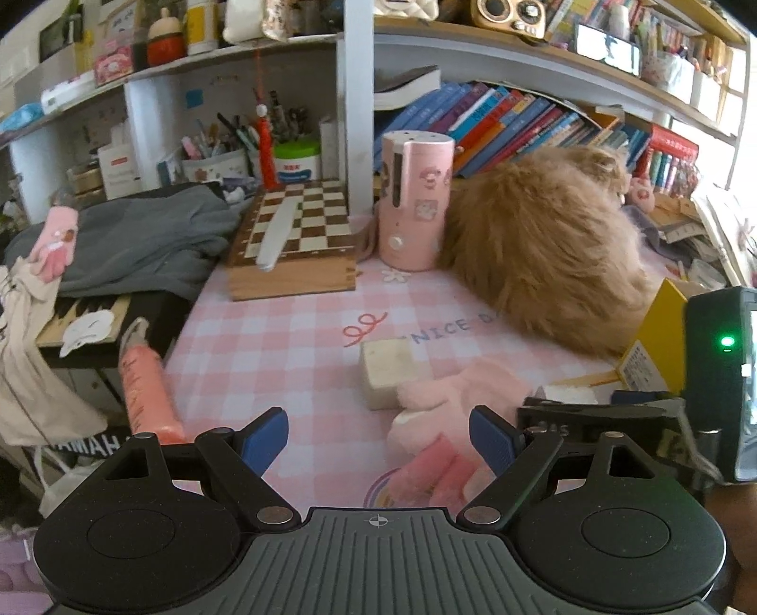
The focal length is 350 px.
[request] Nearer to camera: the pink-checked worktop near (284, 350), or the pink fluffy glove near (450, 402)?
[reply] The pink fluffy glove
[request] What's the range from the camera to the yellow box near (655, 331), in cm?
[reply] 25.3 cm
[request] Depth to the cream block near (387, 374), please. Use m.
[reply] 0.278 m
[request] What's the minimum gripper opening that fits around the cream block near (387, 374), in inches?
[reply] 1.8 in
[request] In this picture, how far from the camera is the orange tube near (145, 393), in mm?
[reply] 235 mm
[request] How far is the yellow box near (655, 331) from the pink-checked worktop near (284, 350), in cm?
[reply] 35.6 cm
